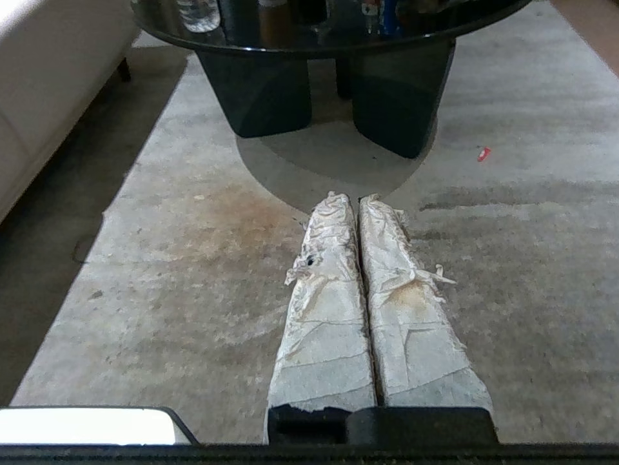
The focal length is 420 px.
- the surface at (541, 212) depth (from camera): 93.7 cm
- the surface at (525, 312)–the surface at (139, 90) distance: 142.9 cm
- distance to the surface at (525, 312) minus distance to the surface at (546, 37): -75.6 cm
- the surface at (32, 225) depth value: 106.9 cm
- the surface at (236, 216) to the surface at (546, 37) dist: 136.9 cm
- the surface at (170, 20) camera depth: 78.4 cm
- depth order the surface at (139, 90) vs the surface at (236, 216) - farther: The surface at (139, 90)
